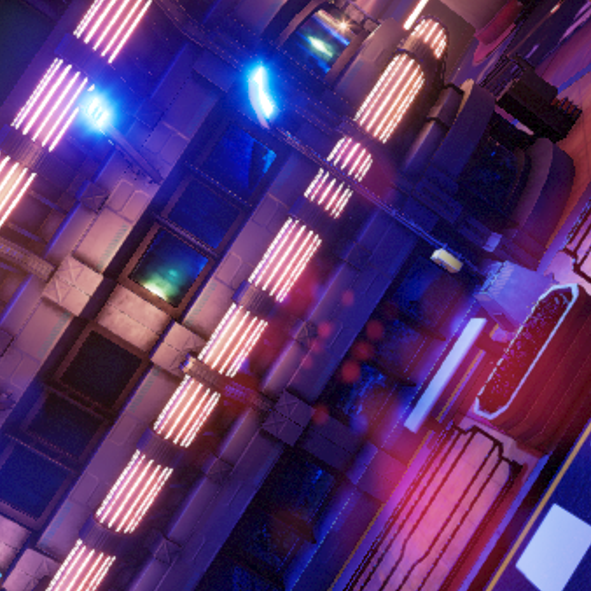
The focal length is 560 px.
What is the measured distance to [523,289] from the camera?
32.5ft

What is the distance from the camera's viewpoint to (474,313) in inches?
447

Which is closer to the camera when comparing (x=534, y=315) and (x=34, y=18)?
(x=534, y=315)

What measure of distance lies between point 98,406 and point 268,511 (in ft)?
13.2

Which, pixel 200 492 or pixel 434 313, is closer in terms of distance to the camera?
pixel 200 492

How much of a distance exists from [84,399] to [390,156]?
24.9ft

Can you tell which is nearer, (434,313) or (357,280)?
(357,280)

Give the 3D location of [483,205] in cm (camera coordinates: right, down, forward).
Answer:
(406, -188, 1195)

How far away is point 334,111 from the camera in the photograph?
1115 centimetres

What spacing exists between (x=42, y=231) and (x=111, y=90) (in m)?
2.86

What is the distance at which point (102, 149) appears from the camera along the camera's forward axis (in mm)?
11096

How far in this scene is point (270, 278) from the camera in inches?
402

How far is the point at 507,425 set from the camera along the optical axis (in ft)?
24.0

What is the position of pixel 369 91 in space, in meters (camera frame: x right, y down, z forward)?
(1.52, -3.96, 11.43)

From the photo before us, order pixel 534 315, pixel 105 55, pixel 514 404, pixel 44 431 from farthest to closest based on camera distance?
pixel 44 431, pixel 105 55, pixel 534 315, pixel 514 404

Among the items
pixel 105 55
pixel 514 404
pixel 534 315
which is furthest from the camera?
pixel 105 55

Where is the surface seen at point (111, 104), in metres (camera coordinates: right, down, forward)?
(-3.31, -3.42, 10.90)

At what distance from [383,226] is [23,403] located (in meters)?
7.70

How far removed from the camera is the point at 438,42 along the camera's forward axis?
1182 centimetres

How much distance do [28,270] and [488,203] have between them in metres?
8.97

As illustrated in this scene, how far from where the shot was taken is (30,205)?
10.5 meters

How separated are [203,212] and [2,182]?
352cm

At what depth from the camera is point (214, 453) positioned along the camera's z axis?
10899 mm
